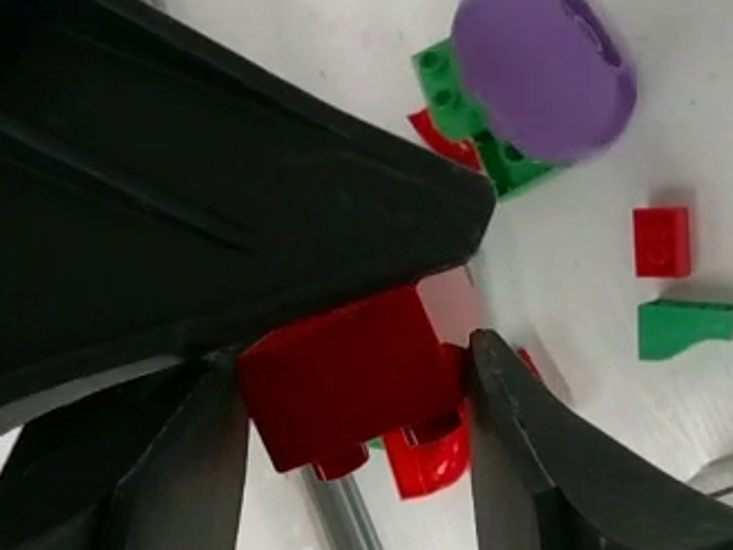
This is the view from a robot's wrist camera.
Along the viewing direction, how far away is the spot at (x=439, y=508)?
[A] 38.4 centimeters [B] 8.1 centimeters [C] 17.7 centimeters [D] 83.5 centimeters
[A]

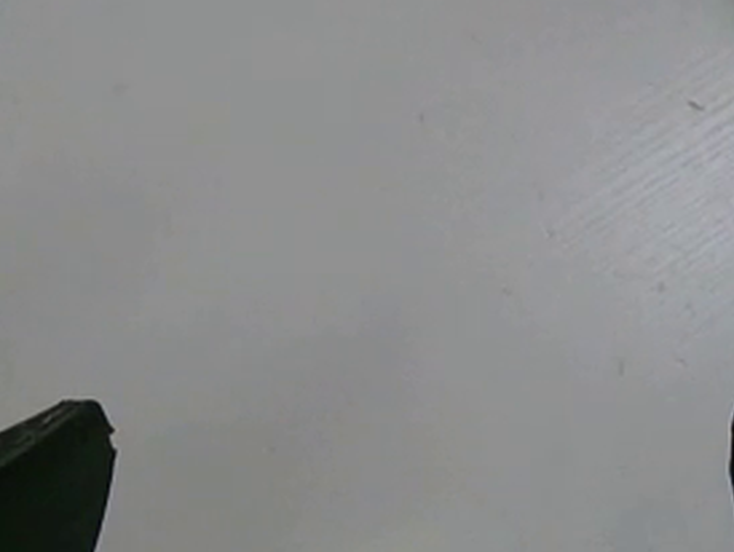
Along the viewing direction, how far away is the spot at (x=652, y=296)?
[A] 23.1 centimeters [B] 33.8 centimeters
[B]

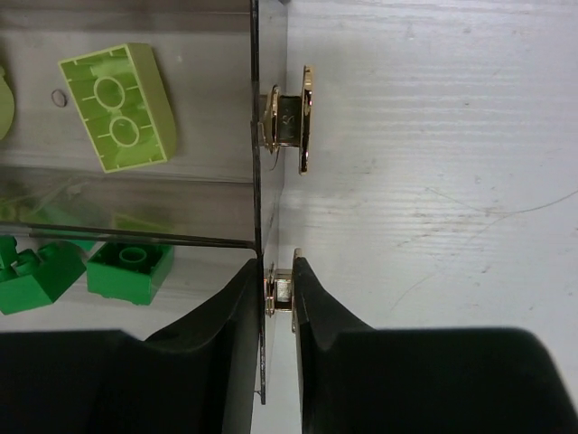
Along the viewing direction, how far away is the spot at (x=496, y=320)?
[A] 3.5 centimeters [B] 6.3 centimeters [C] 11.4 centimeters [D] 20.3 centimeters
[D]

